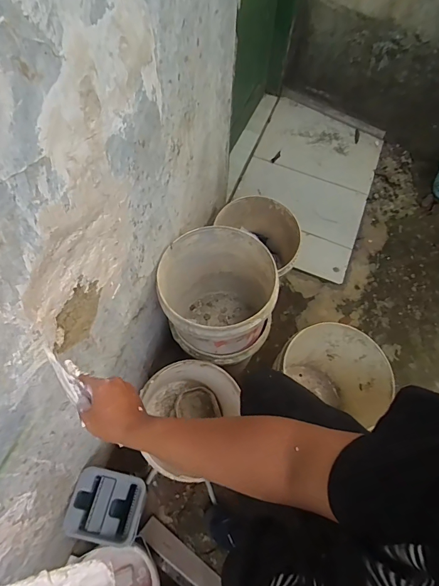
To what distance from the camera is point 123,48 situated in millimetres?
527

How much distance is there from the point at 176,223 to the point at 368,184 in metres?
1.39

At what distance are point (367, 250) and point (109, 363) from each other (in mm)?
1401

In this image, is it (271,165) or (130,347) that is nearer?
(130,347)

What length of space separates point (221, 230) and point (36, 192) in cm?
65.8

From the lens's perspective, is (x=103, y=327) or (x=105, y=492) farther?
(x=105, y=492)

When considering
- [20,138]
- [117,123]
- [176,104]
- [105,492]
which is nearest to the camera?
[20,138]

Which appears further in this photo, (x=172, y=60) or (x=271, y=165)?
(x=271, y=165)

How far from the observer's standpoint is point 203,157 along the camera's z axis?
1.11 meters

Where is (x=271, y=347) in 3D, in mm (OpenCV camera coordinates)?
(219, 230, 1601)

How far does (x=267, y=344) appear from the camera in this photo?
1607 millimetres

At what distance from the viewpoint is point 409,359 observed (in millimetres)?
1624

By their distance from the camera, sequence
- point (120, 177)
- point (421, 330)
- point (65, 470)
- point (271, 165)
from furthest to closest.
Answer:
1. point (271, 165)
2. point (421, 330)
3. point (65, 470)
4. point (120, 177)

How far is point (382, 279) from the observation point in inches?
70.17

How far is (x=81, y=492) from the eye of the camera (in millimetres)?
1003

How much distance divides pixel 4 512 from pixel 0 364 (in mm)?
351

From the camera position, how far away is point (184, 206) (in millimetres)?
1074

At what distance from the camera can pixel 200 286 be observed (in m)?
1.32

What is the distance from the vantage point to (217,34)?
86.2cm

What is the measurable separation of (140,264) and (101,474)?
60.0cm

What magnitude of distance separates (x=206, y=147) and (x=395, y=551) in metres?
1.06

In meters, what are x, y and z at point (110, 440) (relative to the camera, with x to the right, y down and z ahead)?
(-0.148, 0.199, 0.511)

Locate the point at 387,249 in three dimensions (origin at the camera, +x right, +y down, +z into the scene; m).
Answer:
(0.823, -0.214, 1.855)
